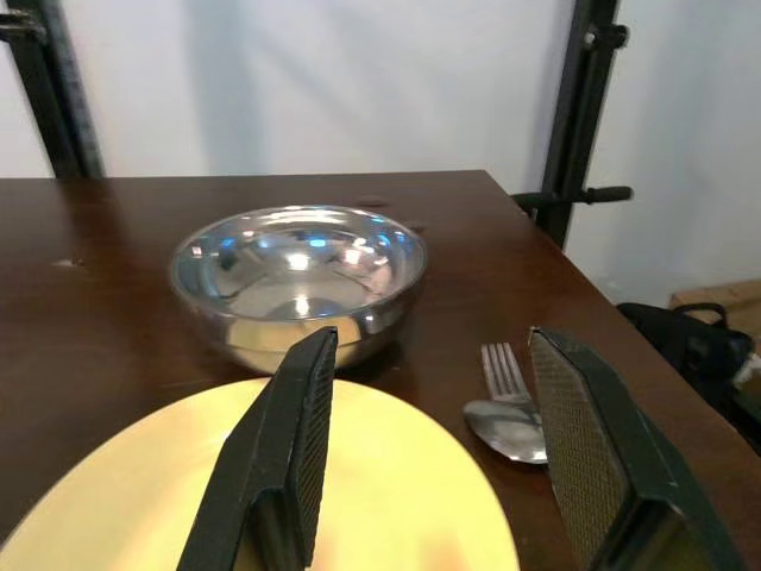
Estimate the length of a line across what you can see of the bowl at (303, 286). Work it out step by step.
Physical size ≈ 13.5 cm
Endpoints: (178, 295), (419, 279)
Size in pixels = √((419 - 178)² + (295 - 279)²) = 242 px
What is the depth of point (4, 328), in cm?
34.4
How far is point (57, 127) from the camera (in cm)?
77.6
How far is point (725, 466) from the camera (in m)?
0.248
